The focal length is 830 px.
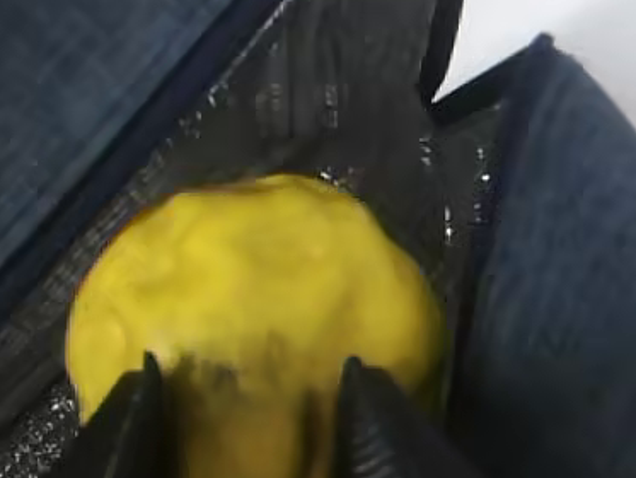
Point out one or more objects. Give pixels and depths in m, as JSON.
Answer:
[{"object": "pear", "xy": [256, 277], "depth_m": 0.113}]

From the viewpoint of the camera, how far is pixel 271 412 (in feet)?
0.34

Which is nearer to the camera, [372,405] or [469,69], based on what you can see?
[372,405]

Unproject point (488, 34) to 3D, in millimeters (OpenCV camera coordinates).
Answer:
(70, -84, 351)

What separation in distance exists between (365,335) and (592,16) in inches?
10.42

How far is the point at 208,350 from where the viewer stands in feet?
0.35

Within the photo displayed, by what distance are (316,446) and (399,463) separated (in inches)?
0.74

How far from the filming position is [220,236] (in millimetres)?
116

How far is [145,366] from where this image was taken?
112 millimetres

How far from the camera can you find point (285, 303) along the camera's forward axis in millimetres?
112

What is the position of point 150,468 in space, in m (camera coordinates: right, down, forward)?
(-0.020, 0.027, 0.098)

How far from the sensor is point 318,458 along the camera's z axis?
106 mm

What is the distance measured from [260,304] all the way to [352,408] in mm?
18

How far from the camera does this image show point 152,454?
9.8cm

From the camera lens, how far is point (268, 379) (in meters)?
0.11
